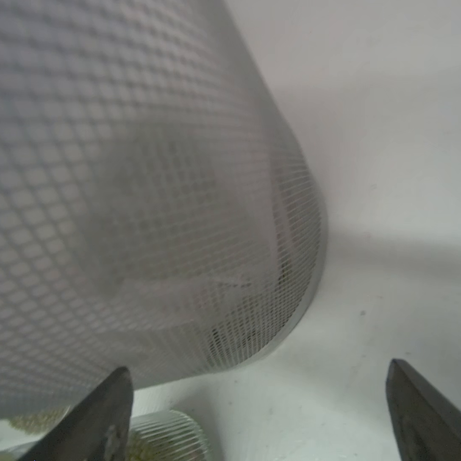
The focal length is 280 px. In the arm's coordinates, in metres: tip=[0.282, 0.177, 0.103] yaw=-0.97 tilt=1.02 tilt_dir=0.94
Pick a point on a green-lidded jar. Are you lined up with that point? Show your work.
Green-lidded jar: at (166, 432)
Where the gripper would land, going straight down: (321, 378)
Offset right in the picture: about -0.107 m
Offset up in the picture: about -0.033 m
Picture right, in the arm's axes = (cos(yaw), sin(yaw)) = (cos(-0.97), sin(-0.97)) = (0.565, -0.825)
Picture up, in the arm's axes = (-sin(yaw), cos(yaw)) = (0.825, 0.565)
Move = offset right * picture right + offset up * picture up = -0.107 * (0.565, -0.825) + (-0.033) * (0.825, 0.565) = (-0.088, 0.070) m
Target = tip + move = (0.282, 0.177) + (-0.088, 0.070) = (0.194, 0.247) m
Length of the move = sqrt((-0.088)^2 + 0.070^2) = 0.112 m
Lined up (within 0.02 m)? 0.112 >= 0.02, so no
